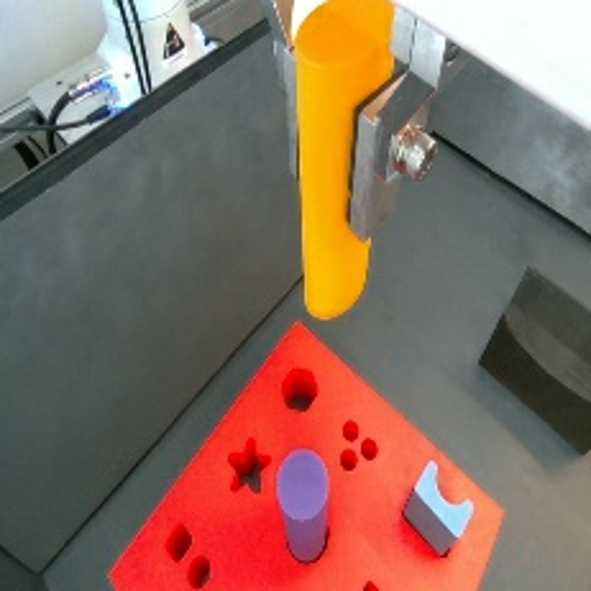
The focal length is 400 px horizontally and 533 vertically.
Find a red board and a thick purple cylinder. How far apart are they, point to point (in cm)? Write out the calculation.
Red board: at (211, 530), depth ≈ 32.9 cm
Thick purple cylinder: at (303, 479), depth ≈ 25.0 cm
Gap across the image ≈ 10.1 cm
Depth gap = 32.9 - 25.0 = 7.9 cm
Straight-line distance = sqrt(gap across the image^2 + depth gap^2) = sqrt(10.1^2 + 7.9^2) = 12.8 cm
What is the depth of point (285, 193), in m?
0.491
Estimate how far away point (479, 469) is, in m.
0.399
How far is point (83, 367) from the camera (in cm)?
37.1
